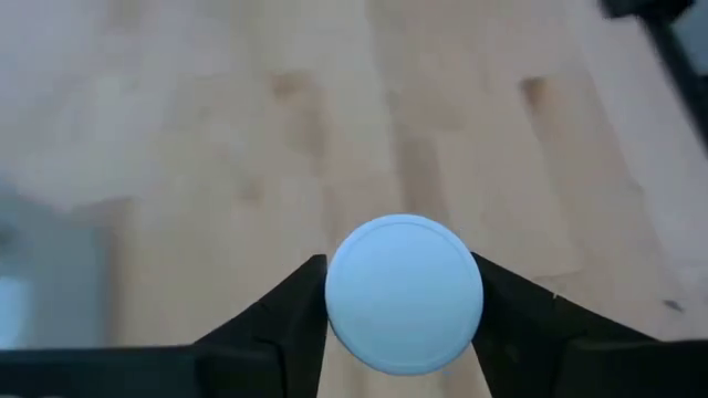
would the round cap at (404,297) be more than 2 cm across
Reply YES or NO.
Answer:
YES
